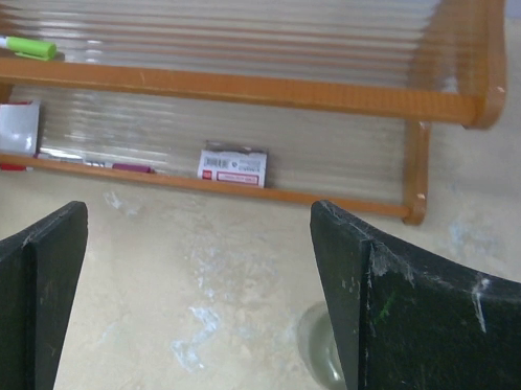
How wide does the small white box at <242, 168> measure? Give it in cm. About 3.2 cm across.
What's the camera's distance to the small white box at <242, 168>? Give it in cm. Around 41.9 cm.
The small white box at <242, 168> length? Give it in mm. Somewhere around 68 mm.
